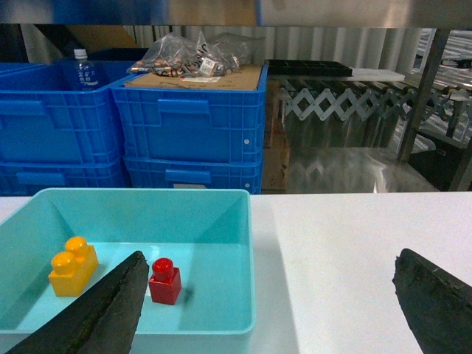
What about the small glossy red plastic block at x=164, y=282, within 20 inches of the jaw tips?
yes

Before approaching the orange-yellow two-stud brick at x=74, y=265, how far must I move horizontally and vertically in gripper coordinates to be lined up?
8.8 inches to the left / 8.2 inches down

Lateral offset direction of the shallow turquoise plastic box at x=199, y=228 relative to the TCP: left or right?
left

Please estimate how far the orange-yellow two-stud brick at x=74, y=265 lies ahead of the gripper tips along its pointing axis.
7.7 inches

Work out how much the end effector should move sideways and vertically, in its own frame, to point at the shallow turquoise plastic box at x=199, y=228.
3.1 inches to the left / 9.0 inches down

